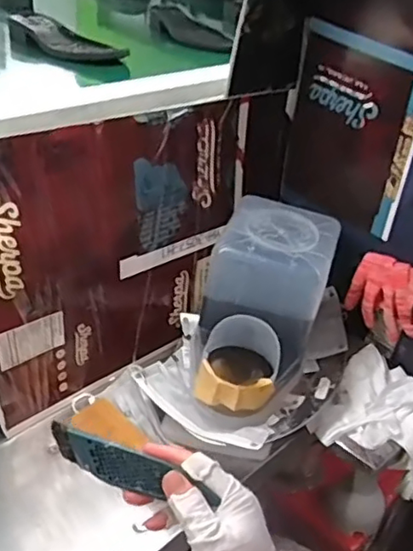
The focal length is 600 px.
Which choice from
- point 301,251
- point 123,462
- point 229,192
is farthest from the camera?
point 229,192

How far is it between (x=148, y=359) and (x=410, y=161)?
1.286 ft

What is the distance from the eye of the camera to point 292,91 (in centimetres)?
80.2

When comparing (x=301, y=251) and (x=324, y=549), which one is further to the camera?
(x=324, y=549)

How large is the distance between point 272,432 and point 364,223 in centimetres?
29.4

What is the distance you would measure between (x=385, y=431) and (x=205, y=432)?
8.66 inches

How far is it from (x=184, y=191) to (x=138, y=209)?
0.070m

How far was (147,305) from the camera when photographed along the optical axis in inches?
30.59

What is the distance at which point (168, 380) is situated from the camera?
697 mm

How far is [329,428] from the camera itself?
68.7 cm

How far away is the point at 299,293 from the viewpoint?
0.662m

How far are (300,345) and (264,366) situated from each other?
5.5 cm

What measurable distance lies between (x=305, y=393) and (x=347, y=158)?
11.48 inches

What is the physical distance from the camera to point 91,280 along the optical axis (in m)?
0.686

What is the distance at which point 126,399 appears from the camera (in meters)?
0.732

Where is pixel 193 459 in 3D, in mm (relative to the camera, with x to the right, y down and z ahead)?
(-9, 131, 413)

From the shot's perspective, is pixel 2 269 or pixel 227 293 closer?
pixel 2 269

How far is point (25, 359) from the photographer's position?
659 millimetres

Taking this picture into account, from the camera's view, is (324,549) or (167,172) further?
(324,549)

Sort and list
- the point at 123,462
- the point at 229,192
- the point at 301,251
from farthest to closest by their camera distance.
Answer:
the point at 229,192, the point at 301,251, the point at 123,462

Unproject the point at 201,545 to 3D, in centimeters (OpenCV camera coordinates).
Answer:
(-0.4, 18.2, 38.4)

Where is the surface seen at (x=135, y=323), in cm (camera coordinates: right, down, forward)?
(-9.0, 6.4, 77.5)

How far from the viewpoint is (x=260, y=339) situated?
26.39 inches
